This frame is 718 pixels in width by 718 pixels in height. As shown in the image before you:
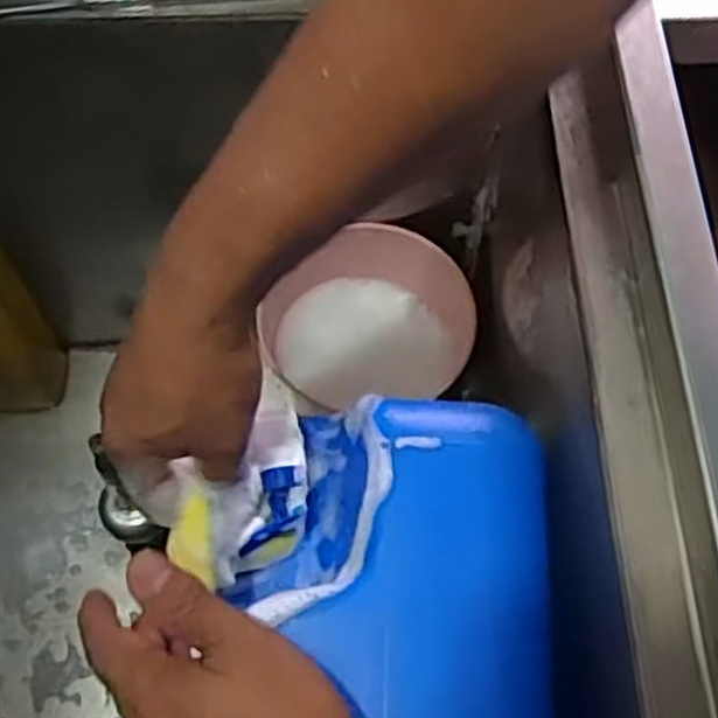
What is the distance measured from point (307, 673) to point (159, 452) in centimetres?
11.8

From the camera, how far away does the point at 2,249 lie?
0.669 meters

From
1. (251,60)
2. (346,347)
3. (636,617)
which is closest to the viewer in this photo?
(636,617)

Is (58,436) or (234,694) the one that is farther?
(58,436)

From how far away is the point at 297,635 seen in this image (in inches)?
16.22

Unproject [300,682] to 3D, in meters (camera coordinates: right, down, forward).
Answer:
(-0.022, 0.120, 0.339)

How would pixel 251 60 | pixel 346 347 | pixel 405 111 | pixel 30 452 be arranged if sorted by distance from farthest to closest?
1. pixel 30 452
2. pixel 346 347
3. pixel 251 60
4. pixel 405 111

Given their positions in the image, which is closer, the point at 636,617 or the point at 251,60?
the point at 636,617

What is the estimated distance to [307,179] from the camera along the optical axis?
13.12 inches

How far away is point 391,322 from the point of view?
0.723 meters

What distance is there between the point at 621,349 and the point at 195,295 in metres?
0.186

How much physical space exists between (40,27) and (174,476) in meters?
0.255

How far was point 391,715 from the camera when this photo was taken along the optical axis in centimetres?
39.5

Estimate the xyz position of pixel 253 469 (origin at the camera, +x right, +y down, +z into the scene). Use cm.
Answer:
(-5.2, 5.5, 45.7)

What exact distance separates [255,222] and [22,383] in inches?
19.60

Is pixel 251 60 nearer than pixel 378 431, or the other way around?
pixel 378 431

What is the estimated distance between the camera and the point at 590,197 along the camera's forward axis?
446mm

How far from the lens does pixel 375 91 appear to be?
316 mm

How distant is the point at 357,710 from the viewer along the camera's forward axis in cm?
39.6

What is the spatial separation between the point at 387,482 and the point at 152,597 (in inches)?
5.30

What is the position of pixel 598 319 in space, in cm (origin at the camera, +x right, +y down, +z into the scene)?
(10.6, -1.7, 41.8)

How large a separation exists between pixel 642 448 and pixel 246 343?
172 mm

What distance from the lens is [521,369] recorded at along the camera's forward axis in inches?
26.89
